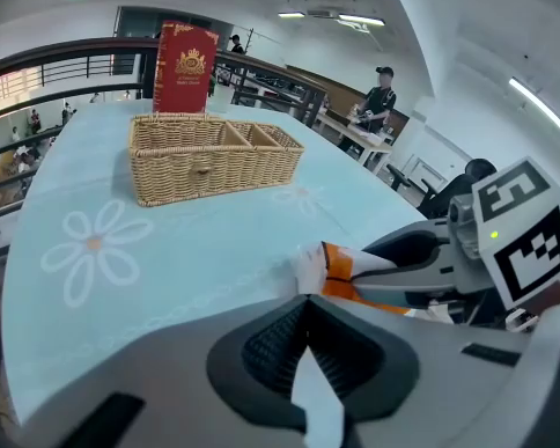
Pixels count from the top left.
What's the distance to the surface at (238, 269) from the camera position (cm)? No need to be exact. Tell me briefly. Measured from the camera, the surface at (238, 269) is 22 centimeters away.
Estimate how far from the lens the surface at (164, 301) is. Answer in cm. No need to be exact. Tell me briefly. Looking through the camera, the surface at (164, 301) is about 17 centimeters away.
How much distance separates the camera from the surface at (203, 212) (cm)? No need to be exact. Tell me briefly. The surface at (203, 212) appears at a camera distance of 26 centimeters.
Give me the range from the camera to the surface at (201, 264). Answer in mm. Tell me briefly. From the lens, the surface at (201, 264) is about 210 millimeters away.
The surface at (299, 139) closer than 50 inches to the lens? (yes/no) Yes
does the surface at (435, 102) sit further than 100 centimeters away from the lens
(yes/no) Yes
